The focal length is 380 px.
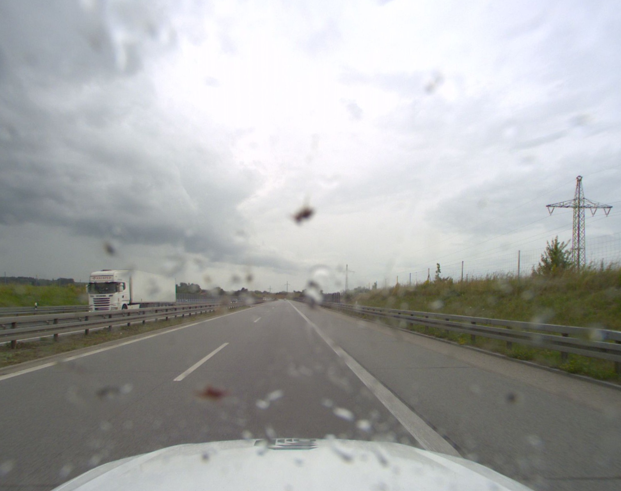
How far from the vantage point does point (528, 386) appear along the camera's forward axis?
6285mm

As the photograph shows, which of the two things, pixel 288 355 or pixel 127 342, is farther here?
pixel 127 342

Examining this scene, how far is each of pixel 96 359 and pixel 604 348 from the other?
11121mm

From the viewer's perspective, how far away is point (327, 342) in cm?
1259

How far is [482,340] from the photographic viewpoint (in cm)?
1224

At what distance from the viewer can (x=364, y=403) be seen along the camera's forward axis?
17.4ft

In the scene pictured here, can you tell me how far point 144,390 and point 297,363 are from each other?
3.62m

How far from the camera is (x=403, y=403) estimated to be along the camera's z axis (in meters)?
5.22

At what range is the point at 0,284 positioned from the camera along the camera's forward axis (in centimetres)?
3216

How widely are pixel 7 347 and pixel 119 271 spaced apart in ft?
78.5

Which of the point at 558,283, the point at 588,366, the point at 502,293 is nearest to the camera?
the point at 588,366

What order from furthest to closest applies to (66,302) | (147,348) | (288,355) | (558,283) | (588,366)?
(66,302), (558,283), (147,348), (288,355), (588,366)

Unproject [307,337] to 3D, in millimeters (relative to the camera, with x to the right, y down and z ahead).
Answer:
(-187, 3522, 14371)

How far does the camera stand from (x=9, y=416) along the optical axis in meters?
4.44

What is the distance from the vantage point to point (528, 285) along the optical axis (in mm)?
15549

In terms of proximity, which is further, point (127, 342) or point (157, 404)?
point (127, 342)

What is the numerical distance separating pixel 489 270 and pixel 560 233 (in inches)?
237

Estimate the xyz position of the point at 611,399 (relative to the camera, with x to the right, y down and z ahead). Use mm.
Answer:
(4433, 2269, 5762)

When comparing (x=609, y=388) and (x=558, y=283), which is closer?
(x=609, y=388)

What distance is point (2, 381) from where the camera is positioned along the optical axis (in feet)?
21.3

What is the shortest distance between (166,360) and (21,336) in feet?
15.1

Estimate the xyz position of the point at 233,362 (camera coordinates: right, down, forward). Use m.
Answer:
(-1.89, 2.76, 8.69)

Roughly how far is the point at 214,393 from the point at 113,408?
1.50 metres
